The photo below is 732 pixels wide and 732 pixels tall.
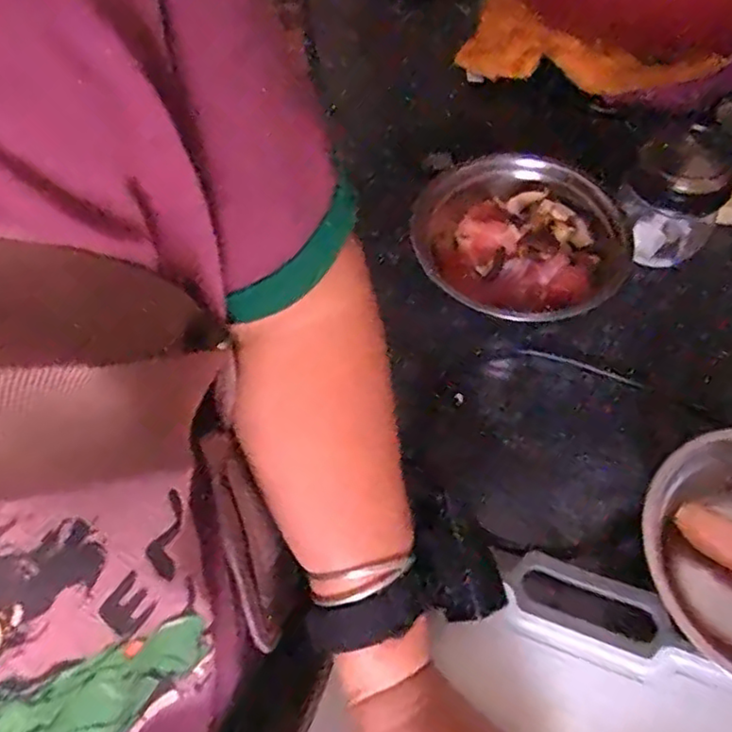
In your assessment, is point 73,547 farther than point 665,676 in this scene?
No

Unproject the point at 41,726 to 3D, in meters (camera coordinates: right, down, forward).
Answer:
(-0.086, 0.095, 0.184)

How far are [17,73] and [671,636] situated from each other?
398mm

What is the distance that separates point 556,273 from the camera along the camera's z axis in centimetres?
47.5

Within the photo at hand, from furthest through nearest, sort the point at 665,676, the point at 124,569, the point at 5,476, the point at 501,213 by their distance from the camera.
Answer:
the point at 501,213, the point at 665,676, the point at 124,569, the point at 5,476

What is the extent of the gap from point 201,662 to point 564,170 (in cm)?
42.7

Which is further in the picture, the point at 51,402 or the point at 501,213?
the point at 501,213

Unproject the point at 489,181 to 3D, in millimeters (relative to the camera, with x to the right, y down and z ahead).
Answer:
(107, -159, 544)

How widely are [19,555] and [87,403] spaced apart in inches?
1.39

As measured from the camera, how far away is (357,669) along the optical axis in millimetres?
327

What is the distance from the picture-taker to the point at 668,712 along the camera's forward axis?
35.2cm

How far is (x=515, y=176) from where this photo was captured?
0.528 metres

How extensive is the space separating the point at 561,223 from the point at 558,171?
0.050 m

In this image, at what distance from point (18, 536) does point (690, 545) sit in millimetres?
382

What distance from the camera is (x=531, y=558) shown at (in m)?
0.397

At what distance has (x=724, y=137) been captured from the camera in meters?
0.470

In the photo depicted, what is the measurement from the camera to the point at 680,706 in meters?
0.352

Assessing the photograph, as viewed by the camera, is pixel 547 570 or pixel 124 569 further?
pixel 547 570

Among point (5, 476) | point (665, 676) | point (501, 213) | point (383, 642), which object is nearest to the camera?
point (5, 476)

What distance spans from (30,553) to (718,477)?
37.7cm

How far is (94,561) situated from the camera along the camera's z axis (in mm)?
165

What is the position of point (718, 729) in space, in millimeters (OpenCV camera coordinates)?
(187, 191, 346)

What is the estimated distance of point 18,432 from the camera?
0.474 ft
